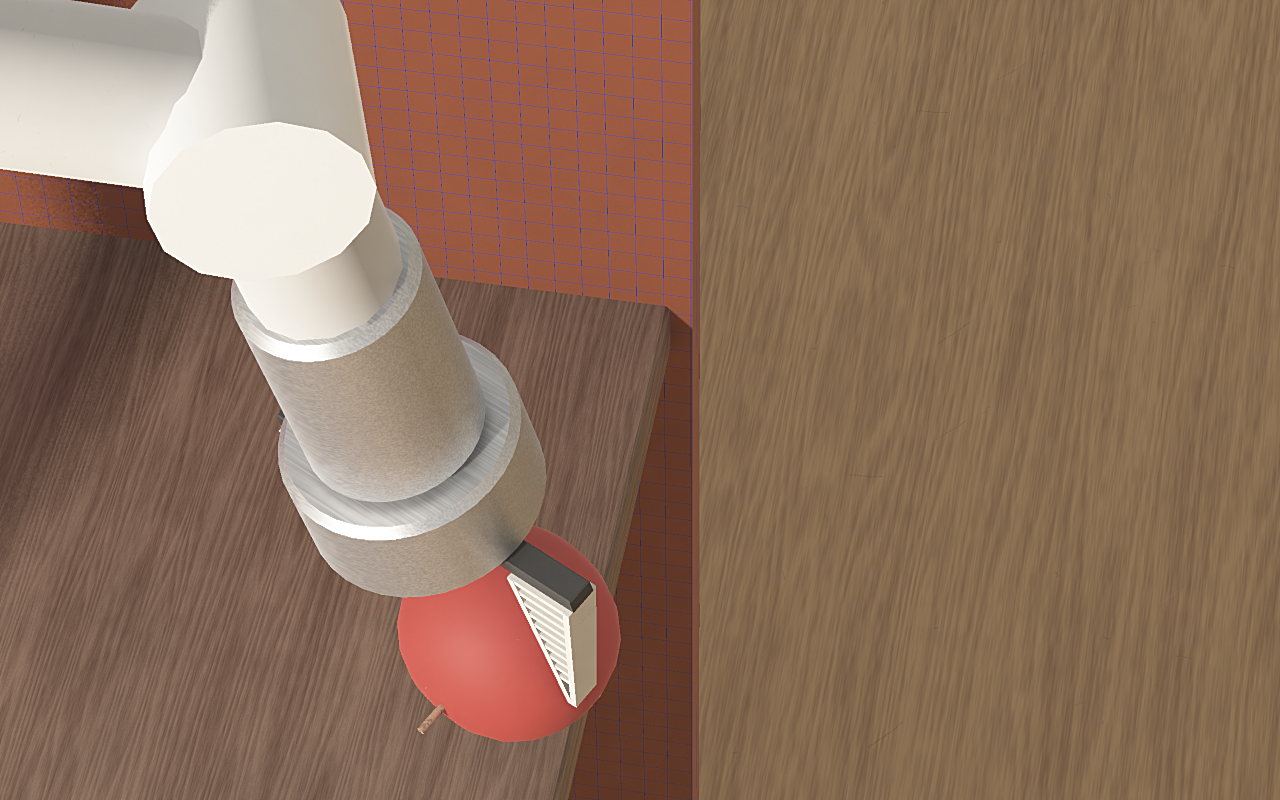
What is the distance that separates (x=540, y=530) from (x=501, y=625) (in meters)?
0.039

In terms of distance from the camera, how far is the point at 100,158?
1.008 metres

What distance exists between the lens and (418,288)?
1.086 meters

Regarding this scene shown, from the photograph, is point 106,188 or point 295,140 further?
point 106,188

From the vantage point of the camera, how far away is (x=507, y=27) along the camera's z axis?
5.584 feet

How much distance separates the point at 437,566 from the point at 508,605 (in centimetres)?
7.6

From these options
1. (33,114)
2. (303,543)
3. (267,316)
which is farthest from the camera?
(303,543)

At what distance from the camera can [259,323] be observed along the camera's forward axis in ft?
3.564

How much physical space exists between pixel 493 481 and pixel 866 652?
142.6 cm

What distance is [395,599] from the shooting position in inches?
67.55

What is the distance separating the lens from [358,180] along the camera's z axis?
3.328ft

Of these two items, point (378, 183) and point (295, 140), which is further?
point (378, 183)

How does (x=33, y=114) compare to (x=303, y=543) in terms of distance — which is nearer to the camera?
(x=33, y=114)

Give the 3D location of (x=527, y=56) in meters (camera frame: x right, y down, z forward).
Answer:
(-0.047, -0.144, 1.713)

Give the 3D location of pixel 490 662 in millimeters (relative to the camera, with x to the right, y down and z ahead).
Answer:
(-45, 78, 1222)

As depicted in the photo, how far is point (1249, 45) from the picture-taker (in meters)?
2.884

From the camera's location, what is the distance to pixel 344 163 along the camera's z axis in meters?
1.009

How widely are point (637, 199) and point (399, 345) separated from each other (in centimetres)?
68.9

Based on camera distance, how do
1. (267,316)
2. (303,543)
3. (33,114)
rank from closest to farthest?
(33,114) → (267,316) → (303,543)

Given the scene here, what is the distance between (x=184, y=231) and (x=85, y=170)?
2.9 cm

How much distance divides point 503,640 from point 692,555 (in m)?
0.737

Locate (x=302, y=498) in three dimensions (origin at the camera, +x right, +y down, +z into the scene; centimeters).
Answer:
(-9.5, 2.8, 114.8)

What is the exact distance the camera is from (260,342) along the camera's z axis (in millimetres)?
1085
